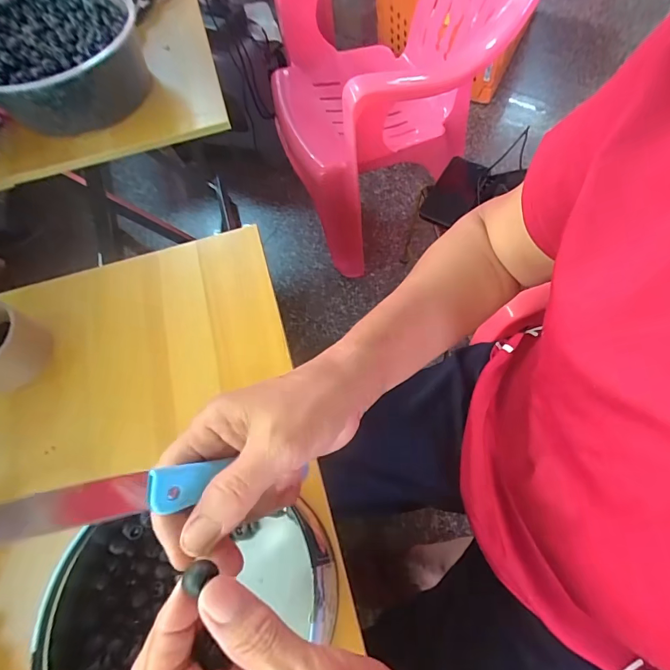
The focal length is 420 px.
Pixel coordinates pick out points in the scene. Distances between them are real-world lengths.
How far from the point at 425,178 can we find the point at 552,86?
536 mm

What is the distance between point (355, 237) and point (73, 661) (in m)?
0.88

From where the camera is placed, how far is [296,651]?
7.27 inches

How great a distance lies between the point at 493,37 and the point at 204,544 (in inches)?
31.13

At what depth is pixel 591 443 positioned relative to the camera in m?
0.22

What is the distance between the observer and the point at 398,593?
0.78 meters

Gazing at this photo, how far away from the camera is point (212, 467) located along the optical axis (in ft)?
0.76

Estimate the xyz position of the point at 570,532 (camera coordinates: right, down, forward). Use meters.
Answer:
(0.160, 0.133, 0.262)

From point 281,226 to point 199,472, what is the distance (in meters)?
1.04

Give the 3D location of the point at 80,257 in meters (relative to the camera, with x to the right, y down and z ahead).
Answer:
(-0.751, -0.235, 1.360)

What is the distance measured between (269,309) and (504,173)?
1.756ft

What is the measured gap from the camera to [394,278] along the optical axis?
107.5cm

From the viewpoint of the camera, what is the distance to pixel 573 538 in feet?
0.85

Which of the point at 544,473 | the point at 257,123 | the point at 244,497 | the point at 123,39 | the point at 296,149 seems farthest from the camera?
the point at 257,123

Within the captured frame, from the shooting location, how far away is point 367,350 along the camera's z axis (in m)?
0.26

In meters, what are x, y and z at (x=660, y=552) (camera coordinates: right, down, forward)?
(0.159, 0.106, 0.184)

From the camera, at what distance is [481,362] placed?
1.634 feet

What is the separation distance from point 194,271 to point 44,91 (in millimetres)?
303

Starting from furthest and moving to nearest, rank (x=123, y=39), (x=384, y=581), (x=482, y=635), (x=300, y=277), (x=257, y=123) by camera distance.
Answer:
1. (x=257, y=123)
2. (x=300, y=277)
3. (x=384, y=581)
4. (x=123, y=39)
5. (x=482, y=635)

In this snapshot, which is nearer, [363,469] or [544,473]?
[544,473]

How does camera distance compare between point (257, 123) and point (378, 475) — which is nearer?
point (378, 475)

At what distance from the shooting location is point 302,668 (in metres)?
0.18

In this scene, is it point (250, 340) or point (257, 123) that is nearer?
point (250, 340)
